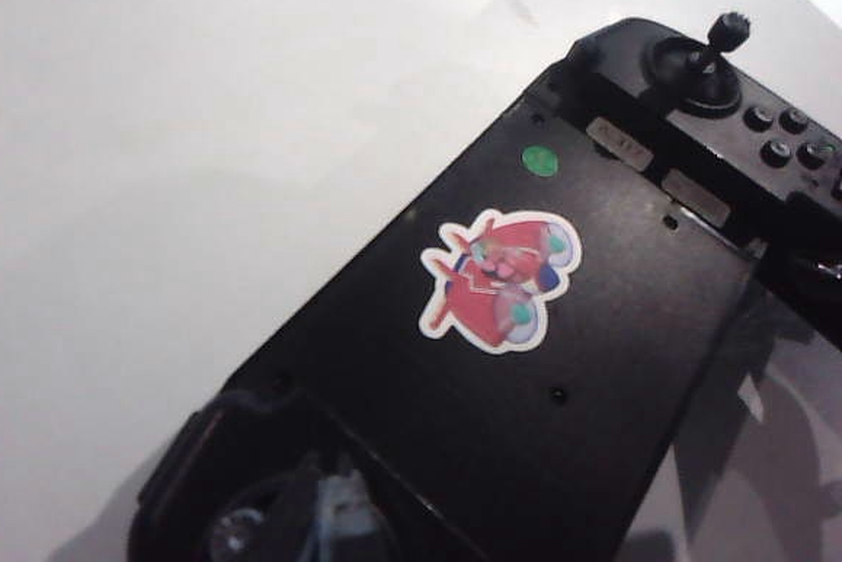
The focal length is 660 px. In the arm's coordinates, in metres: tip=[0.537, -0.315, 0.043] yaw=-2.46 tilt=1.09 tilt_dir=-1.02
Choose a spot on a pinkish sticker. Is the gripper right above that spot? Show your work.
Pinkish sticker: pixel (503, 264)
Spot straight below the gripper: (269, 535)
Offset right in the image ≈ 0.048 m
Offset up in the image ≈ 0.061 m
Image right, in the arm's axes = (cos(yaw), sin(yaw)) = (cos(-2.46), sin(-2.46)) = (-0.777, -0.630)
Image up, in the arm's axes = (-sin(yaw), cos(yaw)) = (0.630, -0.777)
Move = offset right · image right + offset up · image up = 0.048 · (-0.777, -0.630) + 0.061 · (0.630, -0.777) = (0.001, -0.078) m
New position = tip + move = (0.537, -0.315) + (0.001, -0.078) = (0.538, -0.393) m
Distance to move = √(0.001² + (-0.078)²) = 0.078 m
Lined up (within 0.02 m)? 0.078 ≥ 0.02, so no
